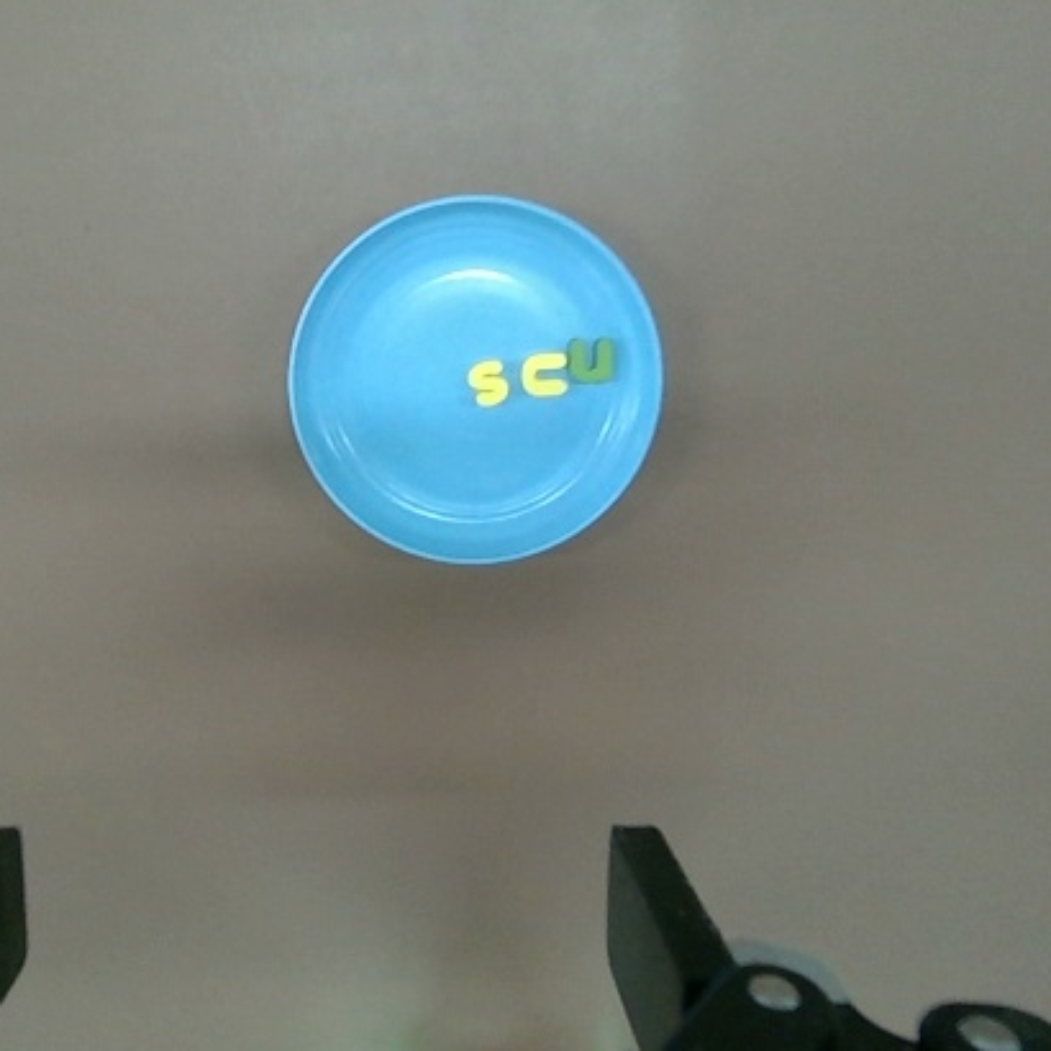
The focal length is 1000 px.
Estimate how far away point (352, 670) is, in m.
0.597
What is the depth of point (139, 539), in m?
0.584
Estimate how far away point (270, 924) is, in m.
0.644
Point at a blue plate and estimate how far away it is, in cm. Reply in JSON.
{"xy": [472, 360], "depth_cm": 54.4}
